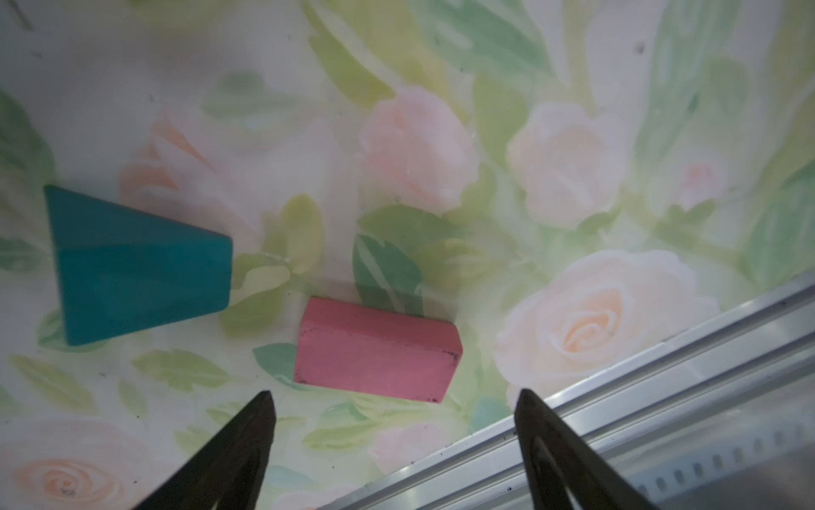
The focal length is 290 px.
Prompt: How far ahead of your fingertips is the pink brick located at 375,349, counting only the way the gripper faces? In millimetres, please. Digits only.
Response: 14

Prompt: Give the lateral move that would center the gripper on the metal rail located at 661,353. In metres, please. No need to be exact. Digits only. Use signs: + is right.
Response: 0.12

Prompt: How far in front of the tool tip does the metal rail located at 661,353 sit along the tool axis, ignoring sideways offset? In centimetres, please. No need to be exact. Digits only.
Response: 4

